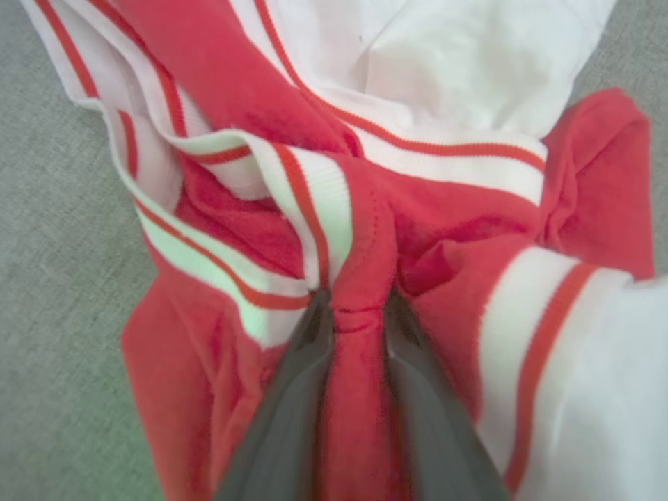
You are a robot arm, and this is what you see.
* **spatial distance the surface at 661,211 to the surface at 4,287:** 21.9 cm
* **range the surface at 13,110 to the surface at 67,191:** 4.3 cm
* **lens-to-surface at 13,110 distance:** 12.9 cm
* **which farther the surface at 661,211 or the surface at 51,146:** the surface at 51,146
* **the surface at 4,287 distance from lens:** 12.0 cm
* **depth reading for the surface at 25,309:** 11.8 cm
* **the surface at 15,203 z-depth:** 12.4 cm
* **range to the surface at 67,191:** 12.0 cm
